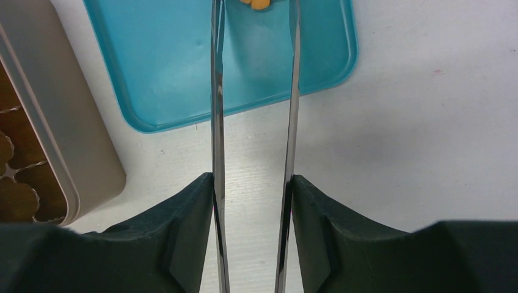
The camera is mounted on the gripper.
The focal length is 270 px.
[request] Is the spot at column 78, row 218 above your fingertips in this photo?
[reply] no
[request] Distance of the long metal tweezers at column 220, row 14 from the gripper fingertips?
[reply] 125 millimetres
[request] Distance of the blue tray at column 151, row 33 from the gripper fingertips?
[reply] 143 millimetres
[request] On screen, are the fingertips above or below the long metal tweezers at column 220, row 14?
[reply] below
